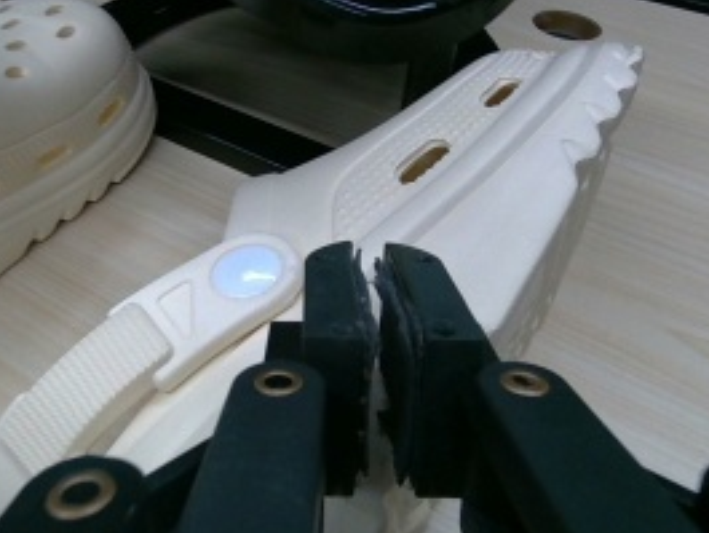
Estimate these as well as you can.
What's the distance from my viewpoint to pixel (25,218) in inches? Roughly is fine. About 9 inches.
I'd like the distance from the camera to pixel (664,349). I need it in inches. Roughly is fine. The depth is 9 inches.
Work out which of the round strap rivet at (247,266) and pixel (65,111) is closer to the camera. Pretty sure it's the round strap rivet at (247,266).
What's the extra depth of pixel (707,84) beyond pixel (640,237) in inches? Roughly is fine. I'd say 4 inches.
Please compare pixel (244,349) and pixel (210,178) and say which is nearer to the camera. Pixel (244,349), by the look of it.
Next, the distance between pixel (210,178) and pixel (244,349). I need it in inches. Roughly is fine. About 7 inches apart.
